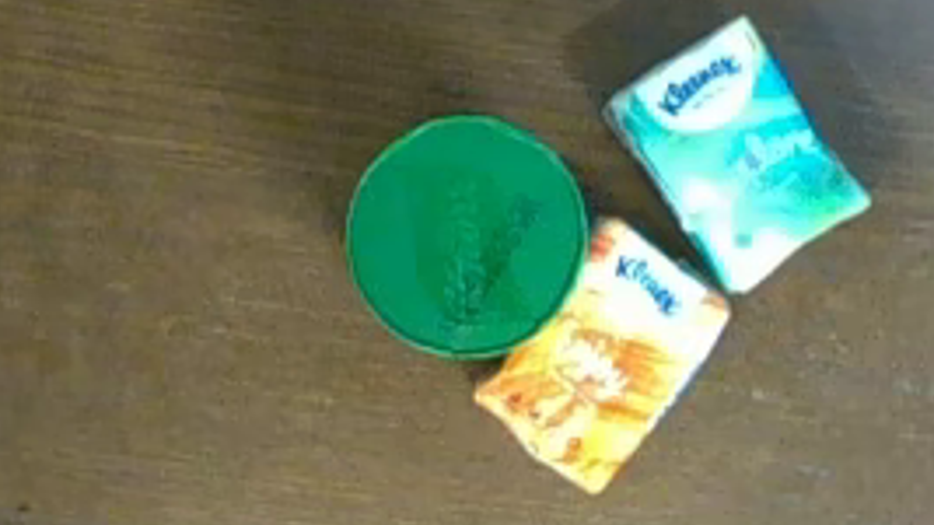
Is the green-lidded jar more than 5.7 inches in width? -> No
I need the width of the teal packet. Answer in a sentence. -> The true width of the teal packet is 2.0 inches.
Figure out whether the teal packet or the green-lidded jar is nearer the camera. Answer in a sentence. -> Of the green-lidded jar and the teal packet, the camera is closer to the green-lidded jar.
